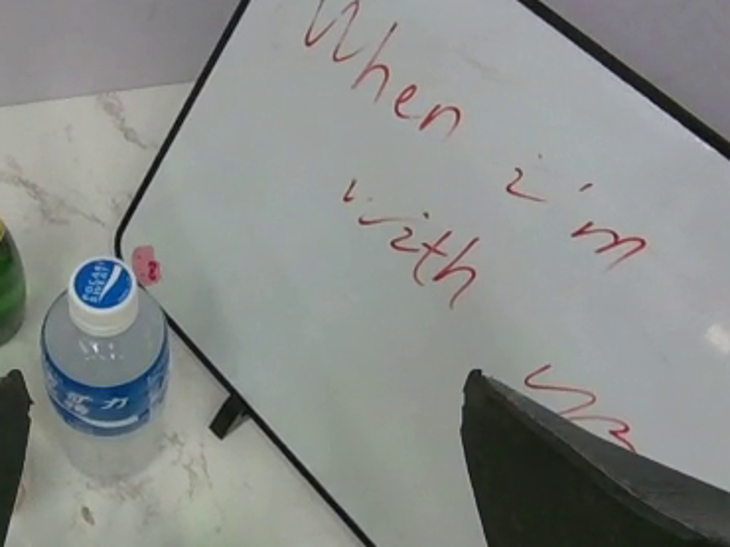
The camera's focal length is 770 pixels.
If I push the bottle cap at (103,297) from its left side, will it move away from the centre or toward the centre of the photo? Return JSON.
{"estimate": "toward the centre"}
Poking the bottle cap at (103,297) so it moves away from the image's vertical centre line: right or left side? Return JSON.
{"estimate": "right"}
